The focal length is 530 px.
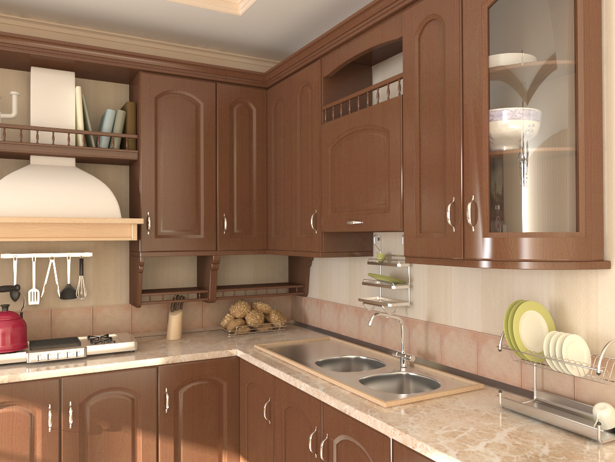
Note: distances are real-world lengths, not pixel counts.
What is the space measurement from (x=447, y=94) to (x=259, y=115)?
1463 mm

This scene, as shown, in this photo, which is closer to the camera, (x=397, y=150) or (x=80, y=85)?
(x=397, y=150)

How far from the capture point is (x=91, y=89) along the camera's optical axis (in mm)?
2878

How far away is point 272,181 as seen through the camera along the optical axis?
9.80ft

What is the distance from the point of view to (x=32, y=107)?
2.58m

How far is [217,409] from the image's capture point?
8.45ft

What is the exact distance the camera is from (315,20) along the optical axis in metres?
2.74

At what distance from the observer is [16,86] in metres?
2.71

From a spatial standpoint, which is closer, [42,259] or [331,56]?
[331,56]

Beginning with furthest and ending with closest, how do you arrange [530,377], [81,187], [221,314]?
[221,314]
[81,187]
[530,377]

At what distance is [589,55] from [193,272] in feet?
7.54

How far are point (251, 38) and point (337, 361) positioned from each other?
182 centimetres

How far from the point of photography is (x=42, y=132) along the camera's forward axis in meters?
2.60

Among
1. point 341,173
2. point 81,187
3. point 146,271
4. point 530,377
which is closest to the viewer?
point 530,377

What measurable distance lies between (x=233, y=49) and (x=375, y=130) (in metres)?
1.40

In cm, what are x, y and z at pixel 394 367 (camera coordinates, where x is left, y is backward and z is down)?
(-37, -223, 57)

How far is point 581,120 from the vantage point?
157cm

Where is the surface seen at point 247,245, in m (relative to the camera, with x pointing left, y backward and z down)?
(0.33, -2.98, 0.08)

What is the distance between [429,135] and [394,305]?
818mm

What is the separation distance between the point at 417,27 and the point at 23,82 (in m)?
2.02

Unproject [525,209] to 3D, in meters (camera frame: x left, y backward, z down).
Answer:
(-0.65, -1.59, -0.07)

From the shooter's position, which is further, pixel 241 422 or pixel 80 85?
pixel 80 85

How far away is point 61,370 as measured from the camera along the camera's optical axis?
2260mm
